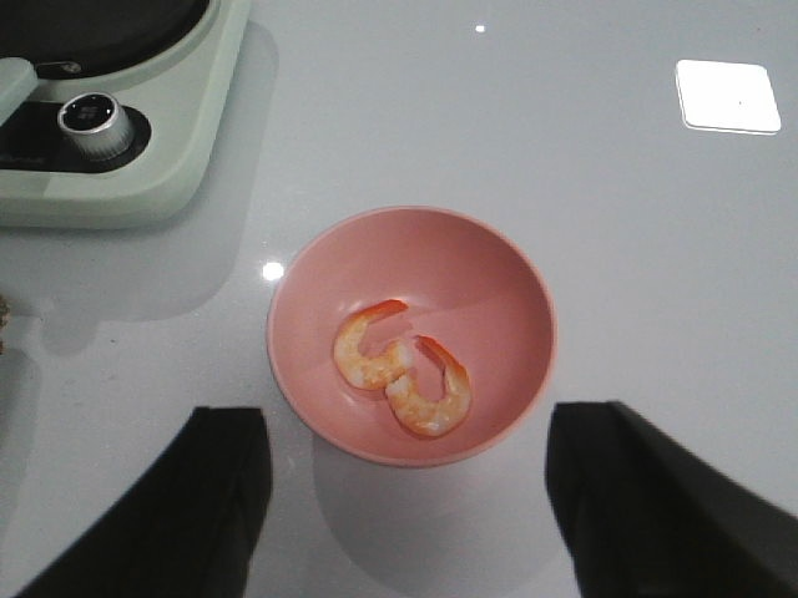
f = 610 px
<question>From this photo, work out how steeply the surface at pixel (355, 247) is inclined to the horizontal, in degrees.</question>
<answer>64</answer>
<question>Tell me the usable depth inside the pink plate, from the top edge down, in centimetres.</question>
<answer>5</answer>
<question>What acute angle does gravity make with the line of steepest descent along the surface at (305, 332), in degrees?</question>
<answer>20</answer>
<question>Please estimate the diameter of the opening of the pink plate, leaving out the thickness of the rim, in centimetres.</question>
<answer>13</answer>
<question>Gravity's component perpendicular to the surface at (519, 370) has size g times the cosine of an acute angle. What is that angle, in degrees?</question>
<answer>62</answer>
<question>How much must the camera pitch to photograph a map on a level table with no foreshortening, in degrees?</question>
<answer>29</answer>
